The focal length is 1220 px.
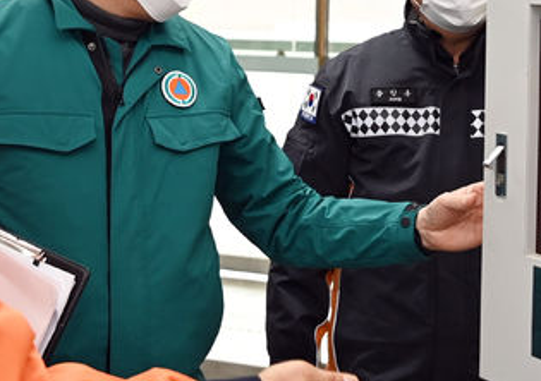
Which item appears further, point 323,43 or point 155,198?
point 323,43

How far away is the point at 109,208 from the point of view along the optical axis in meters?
1.88

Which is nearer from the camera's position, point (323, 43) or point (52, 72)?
point (52, 72)

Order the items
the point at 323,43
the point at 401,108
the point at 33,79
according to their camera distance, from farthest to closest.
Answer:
the point at 323,43
the point at 401,108
the point at 33,79

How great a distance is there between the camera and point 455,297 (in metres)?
2.29

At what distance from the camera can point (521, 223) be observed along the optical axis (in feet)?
6.14

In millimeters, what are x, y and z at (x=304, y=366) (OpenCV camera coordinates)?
(39, 204, 1448)

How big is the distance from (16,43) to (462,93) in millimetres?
860

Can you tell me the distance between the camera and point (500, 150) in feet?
6.21

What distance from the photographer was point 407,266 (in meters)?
2.32

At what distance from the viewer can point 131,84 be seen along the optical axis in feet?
6.38

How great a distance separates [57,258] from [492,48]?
29.4 inches

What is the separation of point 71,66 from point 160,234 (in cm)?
31

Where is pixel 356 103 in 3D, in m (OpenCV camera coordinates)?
(0.16, -0.17, 2.36)

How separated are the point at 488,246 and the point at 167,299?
0.50 metres

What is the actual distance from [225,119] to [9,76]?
37 centimetres

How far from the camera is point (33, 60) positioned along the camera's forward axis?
1.91 metres

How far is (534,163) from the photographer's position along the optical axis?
1.86 m

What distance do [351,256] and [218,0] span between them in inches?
148

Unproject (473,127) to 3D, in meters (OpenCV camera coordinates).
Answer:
(0.37, -0.12, 2.30)

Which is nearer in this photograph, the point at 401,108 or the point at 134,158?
the point at 134,158

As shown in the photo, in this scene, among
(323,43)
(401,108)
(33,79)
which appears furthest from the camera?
(323,43)

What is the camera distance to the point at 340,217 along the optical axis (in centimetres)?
211
